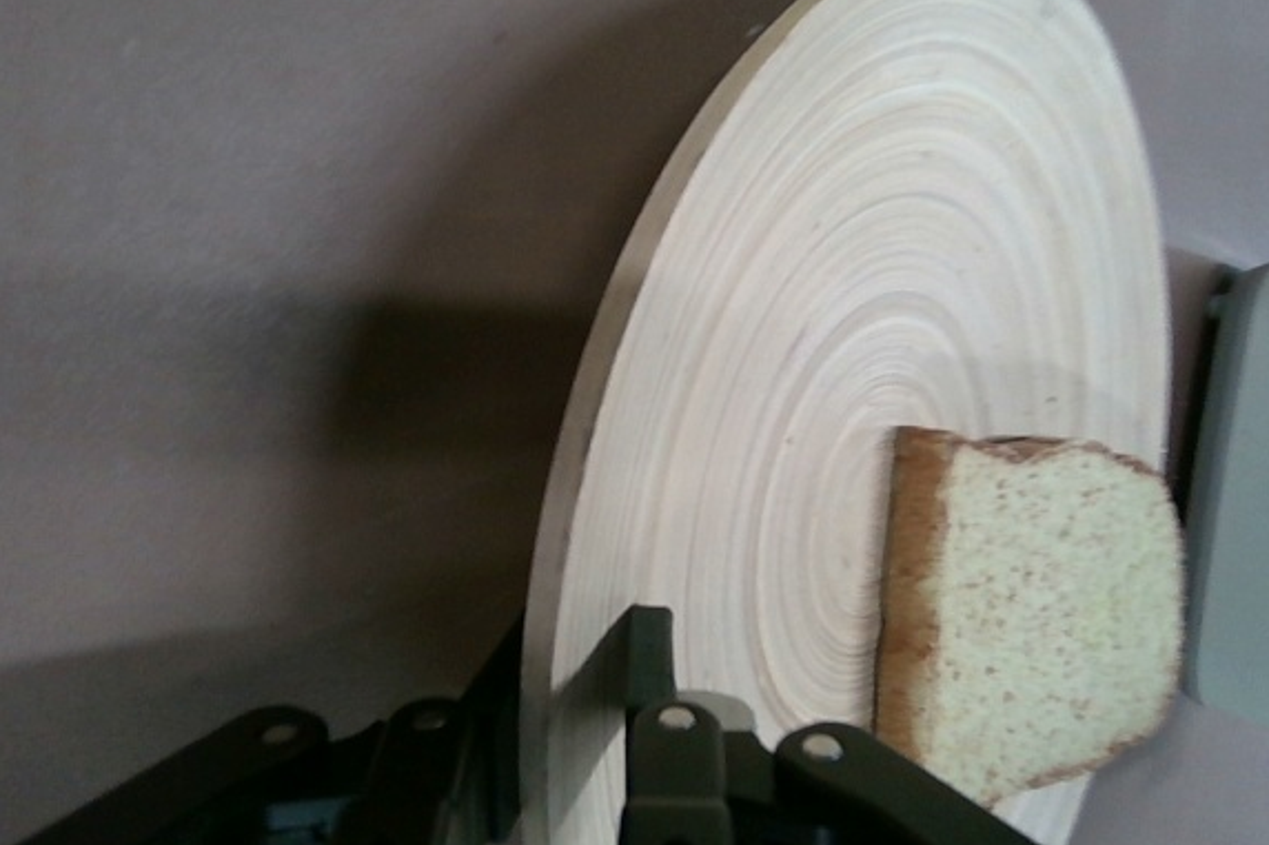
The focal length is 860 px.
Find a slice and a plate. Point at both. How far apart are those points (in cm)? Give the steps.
Slice: pixel (1030, 597), depth ≈ 25.5 cm
Plate: pixel (897, 227), depth ≈ 22.4 cm
Difference in the image plane ≈ 11.6 cm
Depth difference = 25.5 - 22.4 = 3.1 cm
Straight-line distance = √(difference in the image plane² + depth difference²) = √(11.6² + 3.1²) = 12.0 cm
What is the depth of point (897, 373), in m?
0.240
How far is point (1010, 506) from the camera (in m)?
0.248
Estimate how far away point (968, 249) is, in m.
0.247
